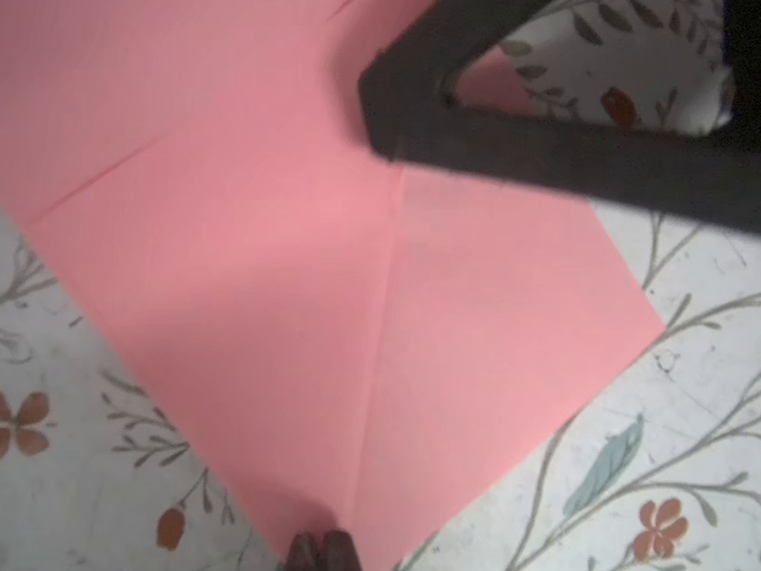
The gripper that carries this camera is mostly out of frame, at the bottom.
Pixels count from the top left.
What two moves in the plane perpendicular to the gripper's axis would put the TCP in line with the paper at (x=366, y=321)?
0.4in to the right and 1.6in up.
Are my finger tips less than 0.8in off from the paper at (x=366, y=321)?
No.
